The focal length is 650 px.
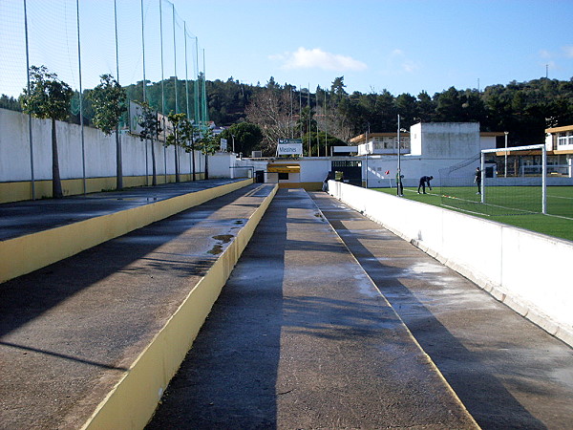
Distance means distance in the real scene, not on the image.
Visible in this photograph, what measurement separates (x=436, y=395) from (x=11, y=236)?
7928 millimetres

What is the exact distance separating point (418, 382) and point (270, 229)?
49.5 feet

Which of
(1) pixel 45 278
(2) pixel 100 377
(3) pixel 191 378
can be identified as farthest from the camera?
(1) pixel 45 278

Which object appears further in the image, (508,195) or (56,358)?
(508,195)

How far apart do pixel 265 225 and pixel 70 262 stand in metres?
11.8

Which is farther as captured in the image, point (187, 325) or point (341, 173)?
point (341, 173)

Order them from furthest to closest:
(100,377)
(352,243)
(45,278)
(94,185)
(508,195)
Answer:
(508,195), (94,185), (352,243), (45,278), (100,377)

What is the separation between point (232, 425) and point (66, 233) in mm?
7845

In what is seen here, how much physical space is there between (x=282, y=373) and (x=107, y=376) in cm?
186

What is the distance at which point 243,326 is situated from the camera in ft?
27.3

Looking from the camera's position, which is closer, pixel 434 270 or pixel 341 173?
pixel 434 270

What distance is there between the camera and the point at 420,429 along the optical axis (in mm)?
5039

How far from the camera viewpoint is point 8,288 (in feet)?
29.7

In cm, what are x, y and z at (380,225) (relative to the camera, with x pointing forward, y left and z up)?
(2606, -379, -44)

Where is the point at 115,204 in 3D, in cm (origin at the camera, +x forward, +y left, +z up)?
(2056, 545, 32)

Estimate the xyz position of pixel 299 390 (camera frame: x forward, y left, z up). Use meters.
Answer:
(5.94, -0.12, -1.61)

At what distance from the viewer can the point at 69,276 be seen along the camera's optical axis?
10055mm

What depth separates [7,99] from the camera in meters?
23.0

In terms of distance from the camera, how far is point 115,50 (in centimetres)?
3494

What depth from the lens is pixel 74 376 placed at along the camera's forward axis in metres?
5.29

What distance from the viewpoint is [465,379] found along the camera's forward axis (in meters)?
7.32

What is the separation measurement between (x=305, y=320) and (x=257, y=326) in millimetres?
698

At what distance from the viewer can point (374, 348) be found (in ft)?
24.0
